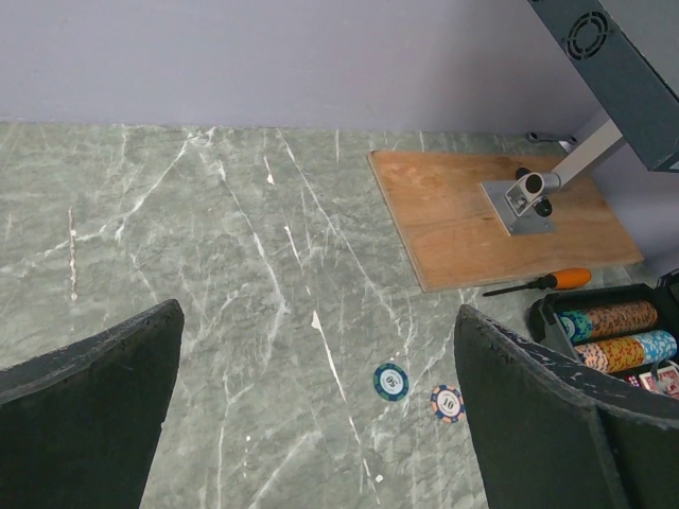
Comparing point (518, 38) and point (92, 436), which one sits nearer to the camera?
point (92, 436)

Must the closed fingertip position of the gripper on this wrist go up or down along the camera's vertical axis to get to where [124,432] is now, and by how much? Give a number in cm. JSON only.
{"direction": "down", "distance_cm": 2.4}

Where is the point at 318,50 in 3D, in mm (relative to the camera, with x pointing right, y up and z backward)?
(-24, 241, -541)

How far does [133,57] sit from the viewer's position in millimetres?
475

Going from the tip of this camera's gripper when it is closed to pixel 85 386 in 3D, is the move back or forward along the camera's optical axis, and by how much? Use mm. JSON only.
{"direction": "back", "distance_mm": 59}

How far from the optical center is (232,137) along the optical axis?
0.586 metres

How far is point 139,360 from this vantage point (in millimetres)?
114

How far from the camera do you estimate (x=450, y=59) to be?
625 millimetres

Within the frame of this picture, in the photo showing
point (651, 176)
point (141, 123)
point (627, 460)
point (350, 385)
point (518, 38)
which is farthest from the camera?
point (651, 176)

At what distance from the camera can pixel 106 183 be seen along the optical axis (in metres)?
0.488

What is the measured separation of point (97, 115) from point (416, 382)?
466 millimetres

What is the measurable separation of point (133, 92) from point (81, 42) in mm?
74

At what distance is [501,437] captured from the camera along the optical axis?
0.105m

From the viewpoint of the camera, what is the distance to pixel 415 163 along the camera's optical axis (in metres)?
0.674

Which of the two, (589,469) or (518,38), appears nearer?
(589,469)

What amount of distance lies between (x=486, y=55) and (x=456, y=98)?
74 mm

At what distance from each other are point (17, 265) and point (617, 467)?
481 millimetres

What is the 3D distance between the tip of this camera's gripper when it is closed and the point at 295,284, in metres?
0.358

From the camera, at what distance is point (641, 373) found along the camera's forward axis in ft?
1.919

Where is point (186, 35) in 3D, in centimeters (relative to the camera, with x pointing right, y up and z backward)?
(-15.9, 22.7, -47.2)

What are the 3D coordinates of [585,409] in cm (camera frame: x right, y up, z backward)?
(3.8, -2.4, -7.0)

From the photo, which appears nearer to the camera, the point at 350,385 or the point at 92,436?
the point at 92,436

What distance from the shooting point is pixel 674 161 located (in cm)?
33.8

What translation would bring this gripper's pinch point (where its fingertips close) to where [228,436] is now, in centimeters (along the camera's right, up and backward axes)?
(-9.0, -14.1, -24.9)

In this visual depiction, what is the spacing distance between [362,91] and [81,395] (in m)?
0.595

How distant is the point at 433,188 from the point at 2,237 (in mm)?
513

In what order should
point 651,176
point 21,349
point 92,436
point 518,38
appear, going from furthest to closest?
point 651,176
point 518,38
point 21,349
point 92,436
